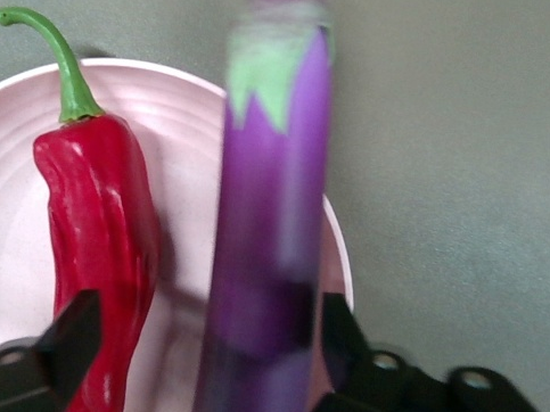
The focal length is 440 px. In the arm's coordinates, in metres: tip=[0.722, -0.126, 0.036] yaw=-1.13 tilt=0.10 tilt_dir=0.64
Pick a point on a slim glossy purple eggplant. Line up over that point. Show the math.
Slim glossy purple eggplant: pixel (256, 345)
Going straight down, the gripper lands at: (211, 324)
Offset right in the image ≈ 0.017 m
Offset up in the image ≈ 0.002 m
Image right, in the arm's axes = (cos(yaw), sin(yaw)) = (cos(-1.13), sin(-1.13)) = (0.427, -0.904)
Image up, in the arm's axes = (-sin(yaw), cos(yaw)) = (0.904, 0.427)
Move = offset right × image right + offset up × image up = 0.017 × (0.427, -0.904) + 0.002 × (0.904, 0.427) = (0.009, -0.015) m
Target = tip + move = (0.722, -0.126) + (0.009, -0.015) = (0.731, -0.141) m
Length of the move = √(0.009² + (-0.015)²) = 0.017 m
Lined up to begin with (within 0.02 m)? 0.017 < 0.02, so yes
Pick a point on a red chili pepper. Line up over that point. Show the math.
Red chili pepper: pixel (90, 161)
Going straight down, the gripper lands at: (211, 324)
Offset right in the image ≈ -0.042 m
Offset up in the image ≈ 0.061 m
Image right, in the arm's axes = (cos(yaw), sin(yaw)) = (cos(-1.13), sin(-1.13)) = (0.427, -0.904)
Image up, in the arm's axes = (-sin(yaw), cos(yaw)) = (0.904, 0.427)
Move = offset right × image right + offset up × image up = -0.042 × (0.427, -0.904) + 0.061 × (0.904, 0.427) = (0.037, 0.064) m
Target = tip + move = (0.722, -0.126) + (0.037, 0.064) = (0.759, -0.062) m
Length of the move = √(0.037² + 0.064²) = 0.074 m
Lined up to begin with (within 0.02 m)? 0.074 ≥ 0.02, so no
